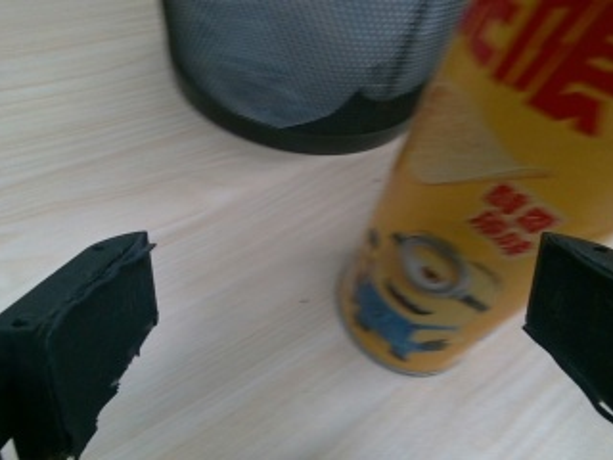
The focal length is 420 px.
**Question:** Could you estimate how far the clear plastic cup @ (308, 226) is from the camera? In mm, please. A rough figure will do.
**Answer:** No clear plastic cup in this image

**Question:** What's the distance to the can @ (512, 144) from the camera position? In mm, please. A rough figure will do.
**Answer:** Roughly 97mm

**Question:** What depth would a depth sensor at the camera report for the spot at pixel (4, 217)? In mm, please. A rough figure will do.
**Answer:** Roughly 202mm

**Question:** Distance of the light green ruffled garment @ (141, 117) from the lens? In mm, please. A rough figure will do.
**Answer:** Not in frame

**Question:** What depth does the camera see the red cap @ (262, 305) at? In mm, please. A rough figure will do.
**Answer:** Not in the image

**Question:** Please estimate how far the spot at pixel (562, 288) lies from the spot at pixel (4, 194). In mm, please. A rough figure will do.
**Answer:** Roughly 242mm

